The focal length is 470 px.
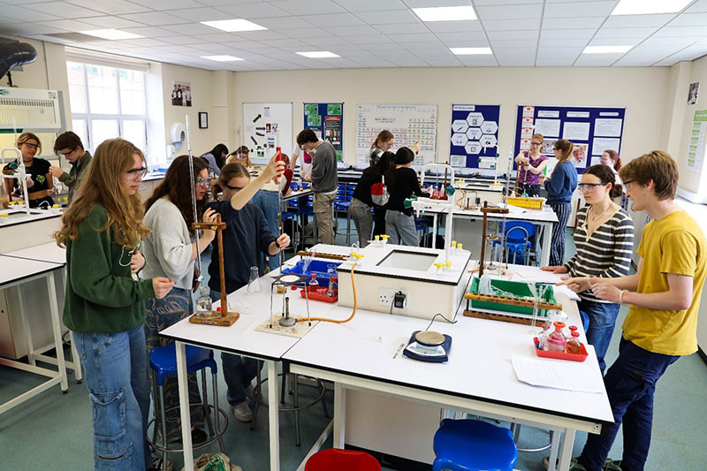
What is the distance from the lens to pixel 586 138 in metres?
7.48

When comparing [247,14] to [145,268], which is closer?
[145,268]

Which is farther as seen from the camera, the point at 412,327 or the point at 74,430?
the point at 74,430

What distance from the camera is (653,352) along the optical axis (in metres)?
1.84

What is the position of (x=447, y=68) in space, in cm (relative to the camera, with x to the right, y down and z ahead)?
(154, -273, 775)

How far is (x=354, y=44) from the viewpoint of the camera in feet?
19.0

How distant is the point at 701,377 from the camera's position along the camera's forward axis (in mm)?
3199

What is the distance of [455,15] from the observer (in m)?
4.19

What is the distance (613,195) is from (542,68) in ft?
17.3

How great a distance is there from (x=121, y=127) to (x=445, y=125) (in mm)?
5289

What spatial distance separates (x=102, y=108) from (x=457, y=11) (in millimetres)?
5684

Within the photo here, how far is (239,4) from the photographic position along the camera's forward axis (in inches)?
156

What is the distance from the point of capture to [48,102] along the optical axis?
5.40 meters

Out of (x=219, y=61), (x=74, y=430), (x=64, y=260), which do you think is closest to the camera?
(x=74, y=430)

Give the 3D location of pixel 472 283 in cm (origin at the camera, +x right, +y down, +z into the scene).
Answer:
(60, 24, 239)

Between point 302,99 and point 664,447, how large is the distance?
25.0 feet

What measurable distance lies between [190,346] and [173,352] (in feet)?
0.25

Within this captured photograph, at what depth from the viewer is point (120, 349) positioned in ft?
5.94

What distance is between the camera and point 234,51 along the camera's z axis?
647 centimetres

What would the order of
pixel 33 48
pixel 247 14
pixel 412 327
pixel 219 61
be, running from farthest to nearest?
pixel 219 61 > pixel 33 48 > pixel 247 14 > pixel 412 327

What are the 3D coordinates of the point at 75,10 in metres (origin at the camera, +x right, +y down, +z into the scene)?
(-2.48, -2.01, 4.23)

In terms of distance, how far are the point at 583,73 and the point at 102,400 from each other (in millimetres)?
7663
